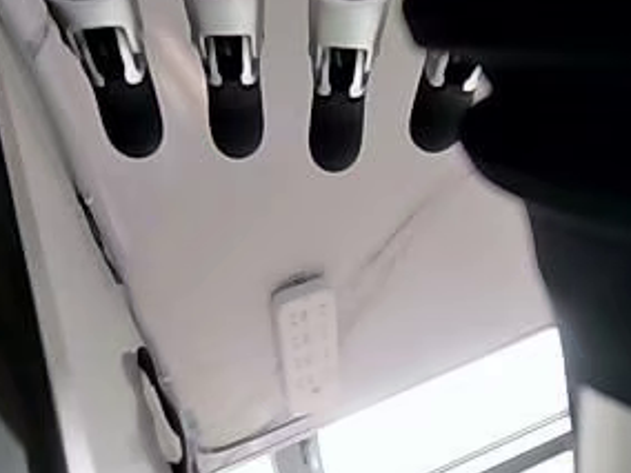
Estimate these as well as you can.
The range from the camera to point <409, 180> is 76.3cm.
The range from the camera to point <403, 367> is 96.3cm.
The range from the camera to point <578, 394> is 6.2cm.
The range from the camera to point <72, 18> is 14.4cm.
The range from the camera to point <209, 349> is 78.7cm.
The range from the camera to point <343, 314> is 84.6cm.
